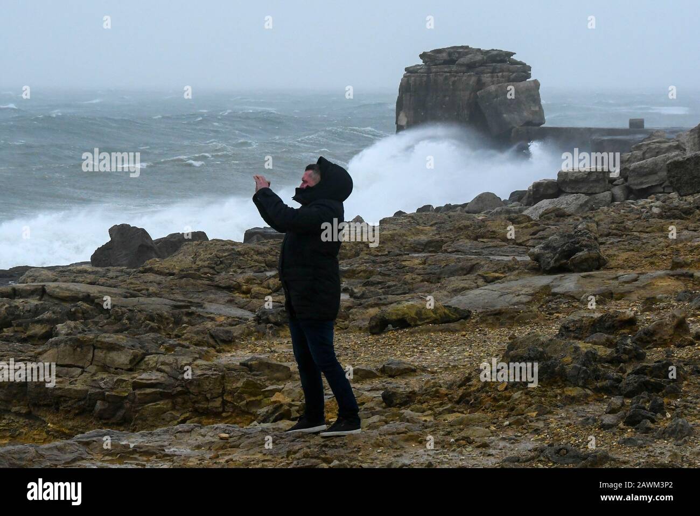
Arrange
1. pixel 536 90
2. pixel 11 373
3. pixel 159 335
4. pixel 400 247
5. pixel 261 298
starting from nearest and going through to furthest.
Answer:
pixel 11 373
pixel 159 335
pixel 261 298
pixel 400 247
pixel 536 90

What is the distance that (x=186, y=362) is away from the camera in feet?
25.0

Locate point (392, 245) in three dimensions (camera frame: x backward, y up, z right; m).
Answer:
(-14.02, 0.20, 0.69)

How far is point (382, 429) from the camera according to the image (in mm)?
5531

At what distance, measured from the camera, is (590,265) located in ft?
33.6

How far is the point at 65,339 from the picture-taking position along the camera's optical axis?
7730 millimetres

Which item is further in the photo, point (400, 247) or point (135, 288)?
point (400, 247)

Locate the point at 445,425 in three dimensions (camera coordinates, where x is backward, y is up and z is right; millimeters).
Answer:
(-5656, -1108, 634)

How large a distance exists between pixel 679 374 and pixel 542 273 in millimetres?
4547

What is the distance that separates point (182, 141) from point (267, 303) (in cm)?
4961

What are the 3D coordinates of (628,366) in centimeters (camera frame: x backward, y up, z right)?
(-638, -81, 208)

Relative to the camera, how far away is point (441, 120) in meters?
49.0

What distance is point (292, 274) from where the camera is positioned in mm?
5145

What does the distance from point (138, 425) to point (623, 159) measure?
1666 cm

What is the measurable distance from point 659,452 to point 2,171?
42060 millimetres

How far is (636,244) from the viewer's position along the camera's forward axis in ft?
38.5

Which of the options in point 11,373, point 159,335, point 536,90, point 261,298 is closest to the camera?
point 11,373

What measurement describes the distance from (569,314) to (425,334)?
148cm

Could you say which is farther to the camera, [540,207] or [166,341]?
[540,207]

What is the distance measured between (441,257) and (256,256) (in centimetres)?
289

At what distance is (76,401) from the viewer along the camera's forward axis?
6.99m

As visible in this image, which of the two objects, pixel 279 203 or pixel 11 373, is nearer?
pixel 279 203

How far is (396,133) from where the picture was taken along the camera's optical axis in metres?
51.6
